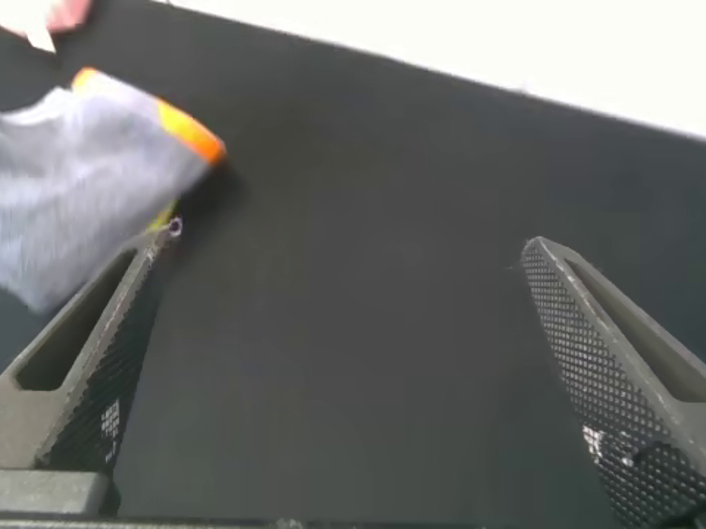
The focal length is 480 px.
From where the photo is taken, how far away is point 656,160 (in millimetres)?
374

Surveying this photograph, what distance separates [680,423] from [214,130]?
1.407 feet

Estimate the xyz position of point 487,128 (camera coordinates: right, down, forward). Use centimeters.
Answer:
(10.9, -11.2, 40.5)

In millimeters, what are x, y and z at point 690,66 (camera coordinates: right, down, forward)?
(229, -135, 348)

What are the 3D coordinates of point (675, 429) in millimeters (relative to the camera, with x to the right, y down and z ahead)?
(49, 25, 78)

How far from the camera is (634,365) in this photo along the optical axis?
3.47 inches

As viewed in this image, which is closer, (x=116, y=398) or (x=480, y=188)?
(x=116, y=398)

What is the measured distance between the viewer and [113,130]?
1.118 feet

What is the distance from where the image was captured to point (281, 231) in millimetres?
379

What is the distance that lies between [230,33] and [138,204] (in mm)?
254

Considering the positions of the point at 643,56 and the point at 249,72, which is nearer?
the point at 643,56

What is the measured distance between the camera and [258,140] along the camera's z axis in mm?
425

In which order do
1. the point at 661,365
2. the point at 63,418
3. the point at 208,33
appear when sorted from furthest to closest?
the point at 208,33 → the point at 661,365 → the point at 63,418

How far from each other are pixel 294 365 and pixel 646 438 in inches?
10.35

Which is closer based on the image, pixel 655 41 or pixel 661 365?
pixel 661 365

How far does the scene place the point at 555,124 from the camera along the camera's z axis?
15.73 inches

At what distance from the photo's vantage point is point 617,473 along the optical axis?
8.9 cm

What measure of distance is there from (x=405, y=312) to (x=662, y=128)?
246mm

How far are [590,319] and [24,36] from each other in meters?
0.650

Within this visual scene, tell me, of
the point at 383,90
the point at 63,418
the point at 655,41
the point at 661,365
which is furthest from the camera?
the point at 383,90

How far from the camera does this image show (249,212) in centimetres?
39.0

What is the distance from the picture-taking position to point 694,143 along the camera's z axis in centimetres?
37.7

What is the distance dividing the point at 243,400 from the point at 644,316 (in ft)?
0.874
